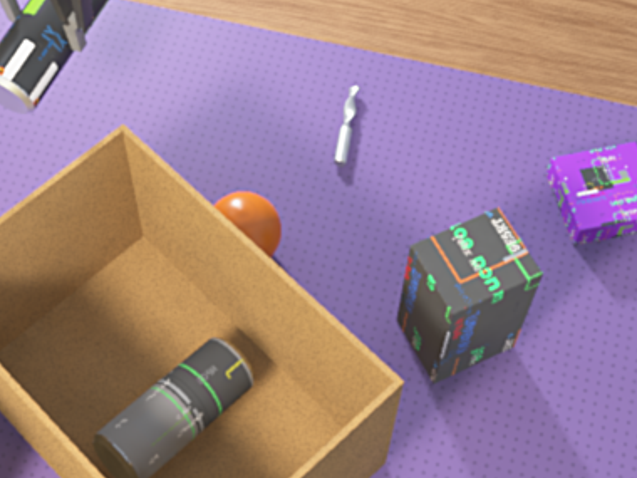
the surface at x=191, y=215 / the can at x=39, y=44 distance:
18.2 cm.
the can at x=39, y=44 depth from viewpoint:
97.5 cm.
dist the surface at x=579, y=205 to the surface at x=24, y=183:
49.9 cm.
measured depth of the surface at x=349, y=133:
115.7 cm.
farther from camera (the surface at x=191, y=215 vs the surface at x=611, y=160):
The surface at x=611, y=160.
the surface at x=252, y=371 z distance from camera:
100.7 cm.
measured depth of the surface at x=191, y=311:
107.3 cm.
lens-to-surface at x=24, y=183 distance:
113.5 cm.
